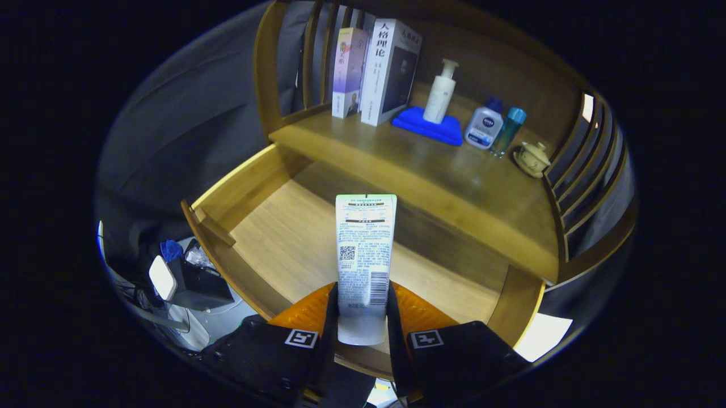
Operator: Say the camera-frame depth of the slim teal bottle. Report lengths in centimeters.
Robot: 24.4
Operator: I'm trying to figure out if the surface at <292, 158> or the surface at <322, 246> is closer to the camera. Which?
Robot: surface at <322, 246>
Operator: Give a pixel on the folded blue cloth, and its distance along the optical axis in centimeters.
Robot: <422, 126>, 29.5 centimeters
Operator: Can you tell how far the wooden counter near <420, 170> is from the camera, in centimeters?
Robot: 23.8
